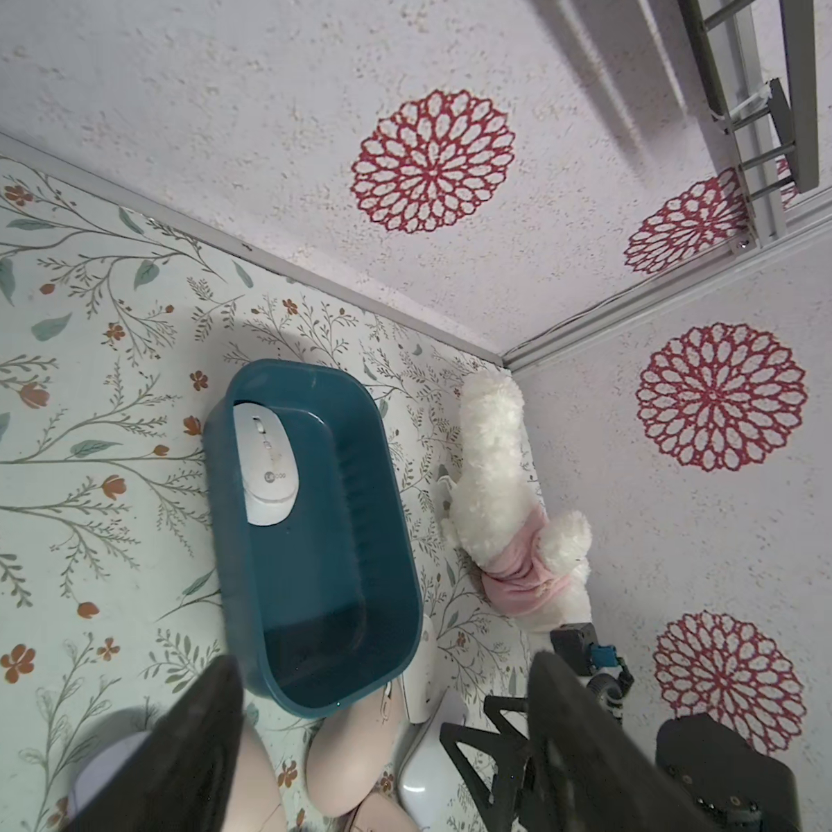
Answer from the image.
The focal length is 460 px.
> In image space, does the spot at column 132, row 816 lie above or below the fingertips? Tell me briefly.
In the picture, the spot at column 132, row 816 is below the fingertips.
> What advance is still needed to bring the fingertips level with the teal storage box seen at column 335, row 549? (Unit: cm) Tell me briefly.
About 26.3 centimetres.
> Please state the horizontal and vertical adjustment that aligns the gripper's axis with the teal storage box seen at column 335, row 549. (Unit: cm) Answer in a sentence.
Go 5.1 centimetres left and 20.7 centimetres down.
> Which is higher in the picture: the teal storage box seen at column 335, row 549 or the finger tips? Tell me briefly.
In the picture, the teal storage box seen at column 335, row 549 appears higher than the finger tips.
